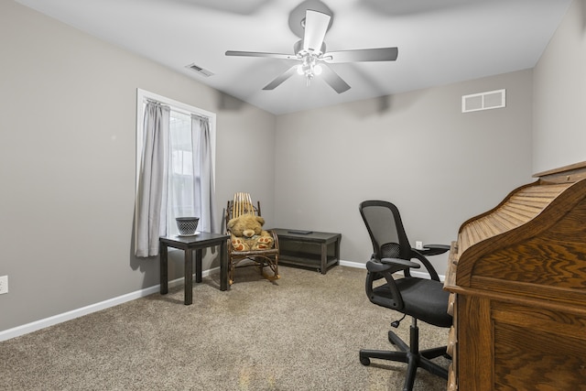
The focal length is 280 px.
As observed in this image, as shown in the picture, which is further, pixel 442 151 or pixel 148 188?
pixel 442 151

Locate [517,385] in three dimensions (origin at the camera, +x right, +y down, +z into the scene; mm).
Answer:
(633, 534, 783)

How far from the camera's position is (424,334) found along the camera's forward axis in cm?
215

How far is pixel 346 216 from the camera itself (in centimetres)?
418

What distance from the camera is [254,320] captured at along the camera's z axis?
2.39m

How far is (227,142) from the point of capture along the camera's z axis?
12.9 feet

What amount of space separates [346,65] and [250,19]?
1154 mm

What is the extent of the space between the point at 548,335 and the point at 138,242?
9.97 ft

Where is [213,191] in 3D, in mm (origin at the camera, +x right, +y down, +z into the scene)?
(-1029, -48, 3609)

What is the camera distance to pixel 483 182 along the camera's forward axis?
328 cm

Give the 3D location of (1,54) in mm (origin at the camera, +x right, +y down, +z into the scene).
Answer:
(-2103, -1017, 2004)

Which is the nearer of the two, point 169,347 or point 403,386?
point 403,386

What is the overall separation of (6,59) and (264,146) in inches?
120

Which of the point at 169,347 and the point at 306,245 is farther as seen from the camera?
the point at 306,245

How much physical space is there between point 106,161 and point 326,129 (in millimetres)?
2946

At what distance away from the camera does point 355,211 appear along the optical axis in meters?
4.10

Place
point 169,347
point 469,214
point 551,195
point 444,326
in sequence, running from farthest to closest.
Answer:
point 469,214 > point 169,347 > point 444,326 > point 551,195

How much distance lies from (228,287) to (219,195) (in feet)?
4.26

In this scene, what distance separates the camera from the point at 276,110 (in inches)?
181

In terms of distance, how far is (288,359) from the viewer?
1825 millimetres

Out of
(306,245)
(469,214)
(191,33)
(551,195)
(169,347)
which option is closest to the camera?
(551,195)

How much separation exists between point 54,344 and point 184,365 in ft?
3.41

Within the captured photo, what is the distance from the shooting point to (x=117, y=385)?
5.12ft
